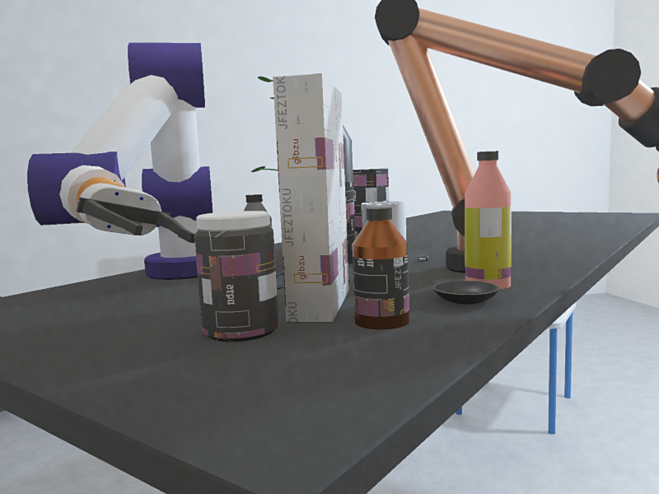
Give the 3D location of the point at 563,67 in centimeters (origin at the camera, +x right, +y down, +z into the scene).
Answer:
(33.9, -26.2, 78.9)

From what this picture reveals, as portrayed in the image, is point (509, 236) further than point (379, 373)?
Yes

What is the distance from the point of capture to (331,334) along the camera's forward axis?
59.5cm

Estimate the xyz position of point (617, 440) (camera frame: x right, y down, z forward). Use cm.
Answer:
(110.1, 74.2, 207.5)

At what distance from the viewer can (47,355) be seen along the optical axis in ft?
1.856

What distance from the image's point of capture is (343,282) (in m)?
0.751

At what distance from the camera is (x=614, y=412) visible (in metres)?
2.304

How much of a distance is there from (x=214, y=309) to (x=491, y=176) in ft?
1.408

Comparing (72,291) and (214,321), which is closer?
(214,321)

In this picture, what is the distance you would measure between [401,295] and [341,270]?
139 millimetres

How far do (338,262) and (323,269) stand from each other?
0.220ft

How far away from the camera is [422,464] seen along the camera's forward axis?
1967 mm

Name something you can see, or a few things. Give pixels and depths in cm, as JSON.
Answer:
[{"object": "bottle", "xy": [380, 273], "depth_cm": 59.6}, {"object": "bowl", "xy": [465, 289], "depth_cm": 74.7}, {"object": "box", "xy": [311, 196], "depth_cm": 62.4}]

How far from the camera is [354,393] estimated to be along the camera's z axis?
43.8cm

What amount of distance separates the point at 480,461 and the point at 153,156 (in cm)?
163.3

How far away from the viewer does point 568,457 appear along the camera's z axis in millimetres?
1975

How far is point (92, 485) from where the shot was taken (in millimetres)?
1924

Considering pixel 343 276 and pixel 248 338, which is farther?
pixel 343 276
